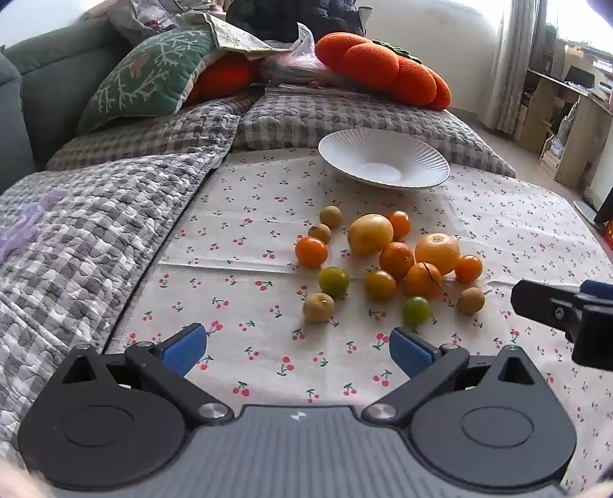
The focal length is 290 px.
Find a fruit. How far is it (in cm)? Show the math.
Pixel: (387, 261)
Edge pixels: (383, 249), (410, 268)
Size in pixels = sqrt((410 - 383)^2 + (268 - 249)^2) = 33 px
Physical size ≈ 3.3 cm
Distance from the camera = focal length * physical size / size in pixels = 290 * 3.3 / 33 = 29.0 cm
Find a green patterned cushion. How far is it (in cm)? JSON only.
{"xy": [149, 76], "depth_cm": 43.7}
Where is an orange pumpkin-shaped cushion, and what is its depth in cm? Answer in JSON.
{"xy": [383, 71], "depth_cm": 49.2}
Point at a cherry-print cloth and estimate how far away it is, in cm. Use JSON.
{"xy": [267, 383], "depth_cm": 21.4}
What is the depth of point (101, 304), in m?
0.23
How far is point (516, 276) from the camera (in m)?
0.29
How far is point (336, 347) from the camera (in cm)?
23.8
